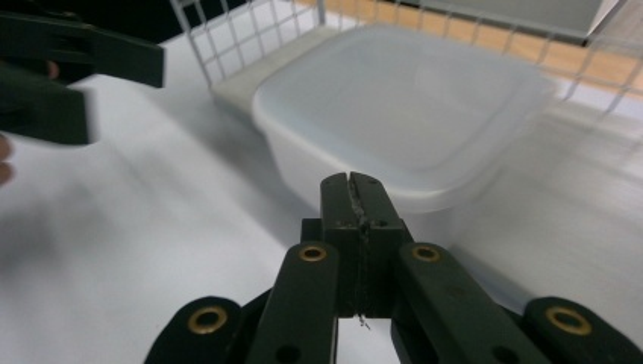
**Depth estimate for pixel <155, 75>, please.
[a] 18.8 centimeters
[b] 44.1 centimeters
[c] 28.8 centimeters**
[a] 18.8 centimeters

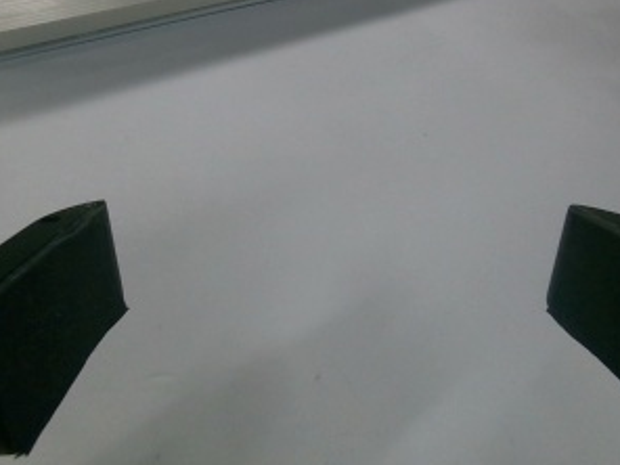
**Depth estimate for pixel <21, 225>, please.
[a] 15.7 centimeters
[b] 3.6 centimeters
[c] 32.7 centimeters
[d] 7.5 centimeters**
[a] 15.7 centimeters

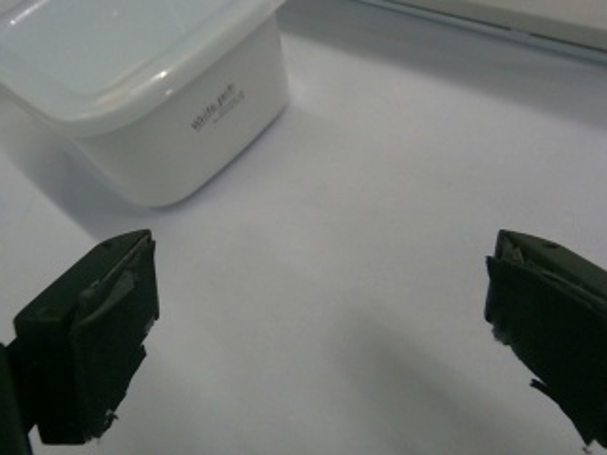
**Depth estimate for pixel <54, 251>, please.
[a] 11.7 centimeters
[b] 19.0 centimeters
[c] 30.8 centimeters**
[b] 19.0 centimeters

